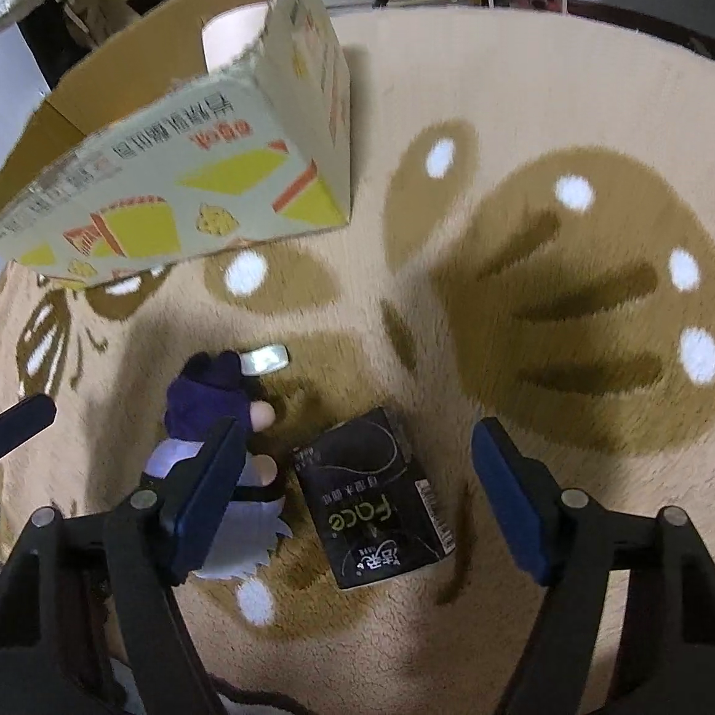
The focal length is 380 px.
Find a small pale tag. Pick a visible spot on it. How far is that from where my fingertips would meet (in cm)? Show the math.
Where the fingertips would meet: pixel (362, 427), depth ≈ 12.9 cm
Small pale tag: pixel (269, 359), depth ≈ 17.8 cm
Ahead = object depth − fingertip depth = 17.8 − 12.9 = 4.9 cm
Right of the fingertips ≈ -4.4 cm
Down from the fingertips ≈ -1.9 cm
Distance = √(ahead² + right² + down²) = √(4.9² + (-4.4)² + (-1.9)²) = 6.9 cm
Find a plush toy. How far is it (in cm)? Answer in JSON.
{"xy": [213, 400], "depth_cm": 15.4}
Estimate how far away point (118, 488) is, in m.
0.189
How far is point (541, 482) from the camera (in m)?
0.078
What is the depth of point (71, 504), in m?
0.196
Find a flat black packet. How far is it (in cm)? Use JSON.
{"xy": [378, 506], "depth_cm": 12.8}
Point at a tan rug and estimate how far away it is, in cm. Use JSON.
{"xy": [515, 119], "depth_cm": 18.8}
